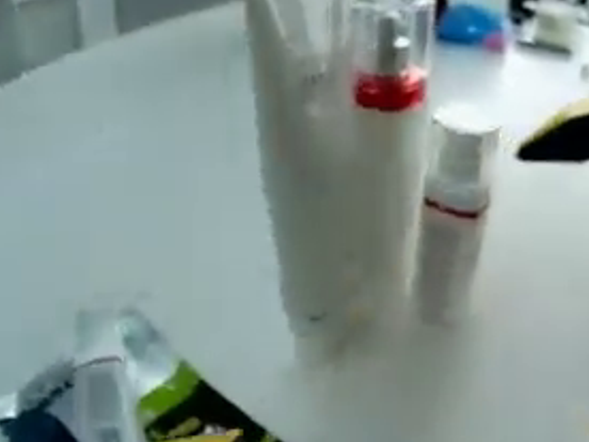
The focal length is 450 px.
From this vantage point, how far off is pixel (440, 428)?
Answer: It's roughly 18.9 centimeters from the lens.
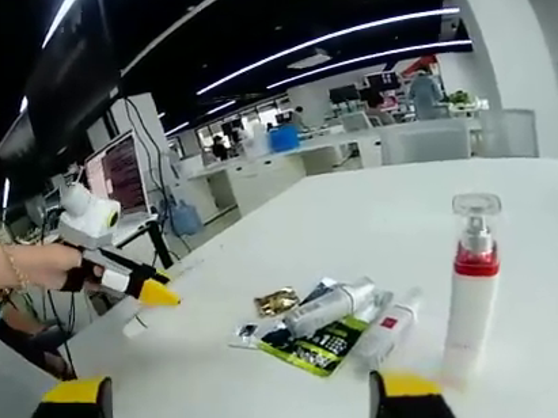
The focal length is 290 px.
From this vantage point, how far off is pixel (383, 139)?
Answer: It's roughly 125.7 centimeters from the lens.
